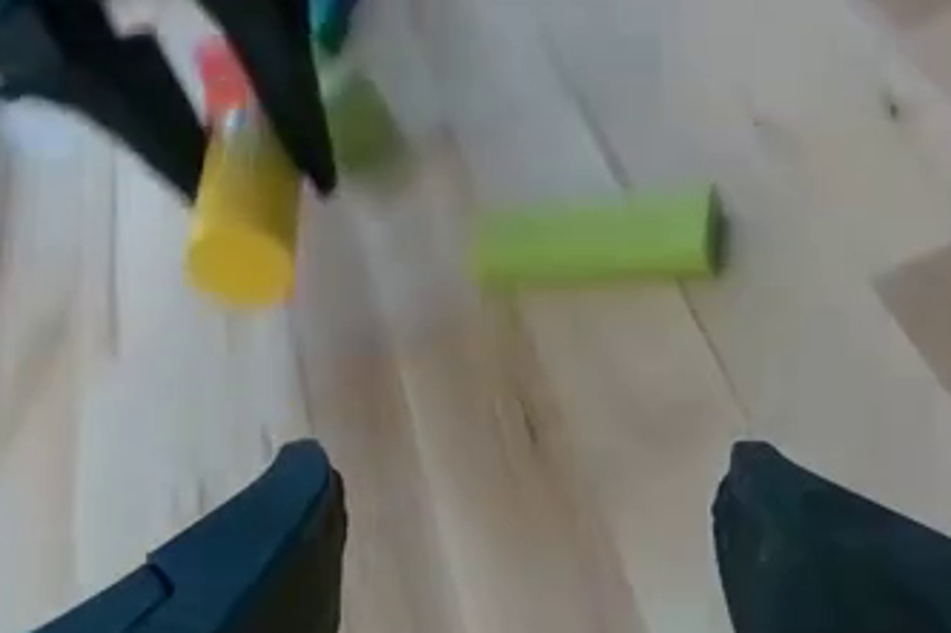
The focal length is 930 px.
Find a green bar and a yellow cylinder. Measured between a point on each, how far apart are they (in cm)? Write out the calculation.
Green bar: pixel (645, 236), depth: about 26.2 cm
Yellow cylinder: pixel (244, 216), depth: about 25.5 cm
Gap across the image: about 11.2 cm
Depth gap = 26.2 - 25.5 = 0.7 cm
Total distance = sqrt(gap across the image^2 + depth gap^2) = sqrt(11.2^2 + 0.7^2) = 11.2 cm
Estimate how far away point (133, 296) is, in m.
0.377
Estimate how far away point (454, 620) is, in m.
0.241
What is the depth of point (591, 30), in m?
0.339
